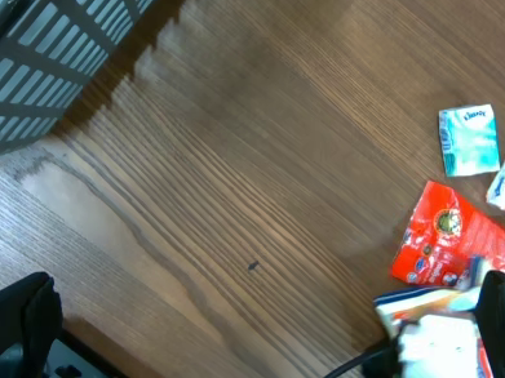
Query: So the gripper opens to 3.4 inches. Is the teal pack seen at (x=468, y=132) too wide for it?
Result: no
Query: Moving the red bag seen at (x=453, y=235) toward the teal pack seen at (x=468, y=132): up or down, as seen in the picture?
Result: up
